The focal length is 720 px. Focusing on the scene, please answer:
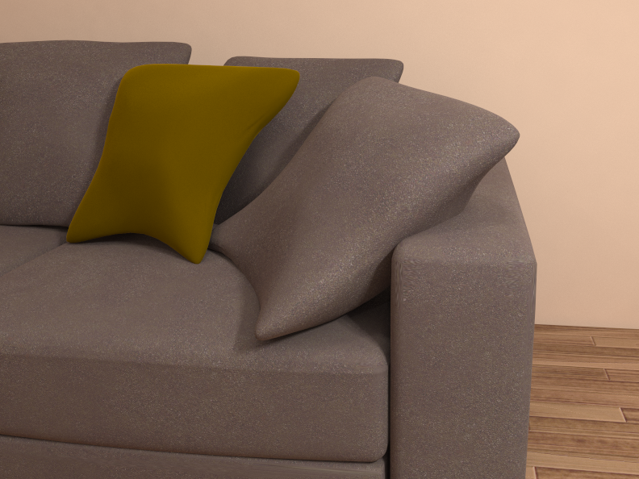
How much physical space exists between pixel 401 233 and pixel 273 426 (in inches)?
18.1

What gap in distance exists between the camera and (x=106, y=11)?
274 centimetres

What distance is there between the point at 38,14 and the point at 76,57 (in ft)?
2.27

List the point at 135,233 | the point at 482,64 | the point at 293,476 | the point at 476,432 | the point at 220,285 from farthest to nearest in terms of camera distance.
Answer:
1. the point at 482,64
2. the point at 135,233
3. the point at 220,285
4. the point at 293,476
5. the point at 476,432

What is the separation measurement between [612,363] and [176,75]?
1.73m

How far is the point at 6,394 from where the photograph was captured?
1522 mm

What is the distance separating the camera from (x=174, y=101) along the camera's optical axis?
73.4 inches

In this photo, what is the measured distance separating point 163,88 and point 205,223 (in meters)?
0.42

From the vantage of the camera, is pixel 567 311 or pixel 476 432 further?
pixel 567 311

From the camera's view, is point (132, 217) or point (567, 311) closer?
point (132, 217)

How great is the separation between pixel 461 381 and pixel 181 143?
925 millimetres

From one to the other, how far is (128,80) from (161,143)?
328mm

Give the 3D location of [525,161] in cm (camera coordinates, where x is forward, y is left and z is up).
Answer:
(261, -76, 29)

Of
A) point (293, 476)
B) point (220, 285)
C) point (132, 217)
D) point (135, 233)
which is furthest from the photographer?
point (135, 233)

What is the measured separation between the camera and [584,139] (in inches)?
100

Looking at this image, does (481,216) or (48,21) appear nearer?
(481,216)

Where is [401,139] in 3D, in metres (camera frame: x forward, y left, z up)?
(1.40, -0.16, 0.20)

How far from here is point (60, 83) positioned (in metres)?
2.19

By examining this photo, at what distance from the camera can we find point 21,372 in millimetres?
1498

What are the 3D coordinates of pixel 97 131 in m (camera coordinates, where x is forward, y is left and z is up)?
(2.15, 0.67, 0.32)

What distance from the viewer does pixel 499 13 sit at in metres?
2.47

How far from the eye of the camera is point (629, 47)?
2.42 metres

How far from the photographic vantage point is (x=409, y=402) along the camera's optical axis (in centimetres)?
136
